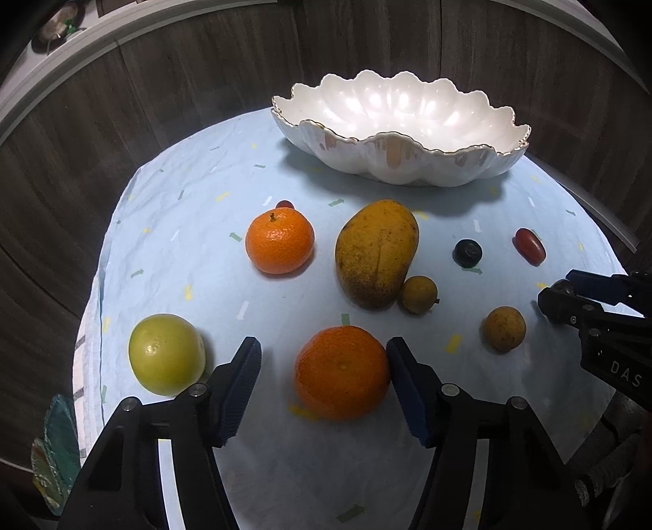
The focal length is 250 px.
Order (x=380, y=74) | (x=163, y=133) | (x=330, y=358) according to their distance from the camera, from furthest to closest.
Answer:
(x=380, y=74) → (x=163, y=133) → (x=330, y=358)

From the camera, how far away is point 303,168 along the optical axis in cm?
24.4

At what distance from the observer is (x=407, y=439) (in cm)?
10.1

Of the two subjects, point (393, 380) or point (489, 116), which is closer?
point (393, 380)

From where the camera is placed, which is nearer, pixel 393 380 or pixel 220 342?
pixel 393 380

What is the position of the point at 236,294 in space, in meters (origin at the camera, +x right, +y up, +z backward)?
(-0.059, -0.012, -0.164)

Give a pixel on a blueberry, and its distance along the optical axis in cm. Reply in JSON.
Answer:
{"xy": [467, 253], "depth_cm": 15.0}

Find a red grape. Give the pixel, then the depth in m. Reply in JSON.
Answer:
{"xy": [529, 245], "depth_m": 0.147}

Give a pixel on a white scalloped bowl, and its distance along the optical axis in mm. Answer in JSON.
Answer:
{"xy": [401, 135], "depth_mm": 130}

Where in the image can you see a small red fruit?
(284, 204)

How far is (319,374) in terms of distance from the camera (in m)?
0.10

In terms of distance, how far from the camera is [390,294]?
0.14 metres

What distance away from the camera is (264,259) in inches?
5.95

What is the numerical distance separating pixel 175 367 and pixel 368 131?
1.029 ft

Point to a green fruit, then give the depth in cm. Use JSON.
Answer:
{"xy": [166, 354], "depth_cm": 10.4}

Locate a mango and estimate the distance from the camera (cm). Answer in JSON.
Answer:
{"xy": [376, 253], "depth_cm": 13.6}

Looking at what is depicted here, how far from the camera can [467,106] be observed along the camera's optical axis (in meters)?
0.24

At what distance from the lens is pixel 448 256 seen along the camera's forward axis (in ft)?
0.54

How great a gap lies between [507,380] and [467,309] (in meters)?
0.05

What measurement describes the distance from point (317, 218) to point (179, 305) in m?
0.13

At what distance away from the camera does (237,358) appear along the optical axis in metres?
0.10

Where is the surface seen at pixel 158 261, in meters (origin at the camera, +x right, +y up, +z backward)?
(-0.148, 0.014, -0.189)

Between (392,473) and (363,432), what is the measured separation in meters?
0.03
